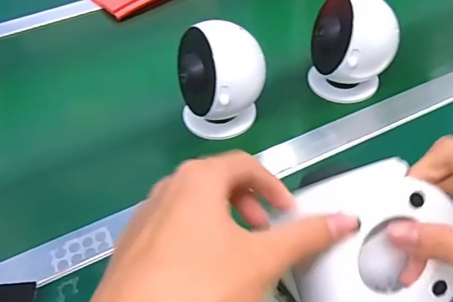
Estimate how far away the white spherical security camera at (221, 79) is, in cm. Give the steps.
Edge pixels: (218, 19), (218, 140)
Real span ~ 13.4 cm
Span in pixels = 140 - 19 = 121 px
Focal length ~ 450 px
Distance = focal length * real span / span in pixels = 450 * 13.4 / 121 = 49.8 cm
